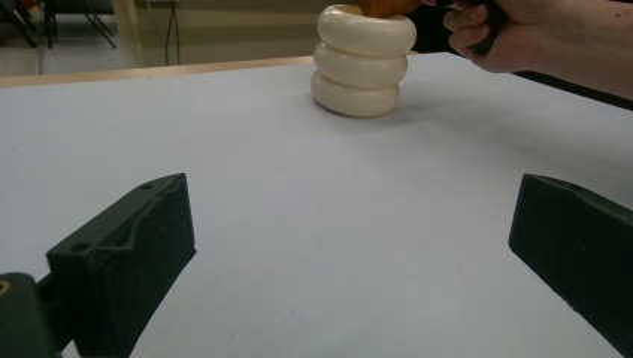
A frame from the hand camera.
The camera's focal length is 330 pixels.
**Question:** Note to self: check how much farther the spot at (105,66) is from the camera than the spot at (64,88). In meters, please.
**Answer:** about 1.942 m

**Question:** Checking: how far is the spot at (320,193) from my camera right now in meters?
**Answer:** about 0.237 m

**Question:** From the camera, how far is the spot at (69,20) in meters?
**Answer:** about 3.076 m

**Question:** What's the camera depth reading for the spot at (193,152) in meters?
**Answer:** about 0.262 m

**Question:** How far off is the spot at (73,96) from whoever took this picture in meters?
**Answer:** about 0.320 m

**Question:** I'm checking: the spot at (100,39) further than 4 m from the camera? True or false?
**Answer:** false

